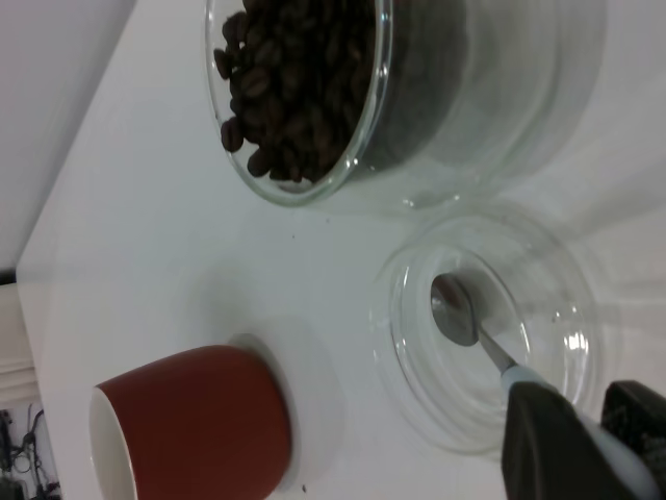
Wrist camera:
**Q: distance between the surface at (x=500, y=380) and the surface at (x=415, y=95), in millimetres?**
98

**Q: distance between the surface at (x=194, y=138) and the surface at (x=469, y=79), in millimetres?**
222

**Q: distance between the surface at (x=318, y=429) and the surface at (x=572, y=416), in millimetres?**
224

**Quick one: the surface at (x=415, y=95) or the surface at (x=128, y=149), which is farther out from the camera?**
surface at (x=128, y=149)

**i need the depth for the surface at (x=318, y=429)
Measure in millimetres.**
319

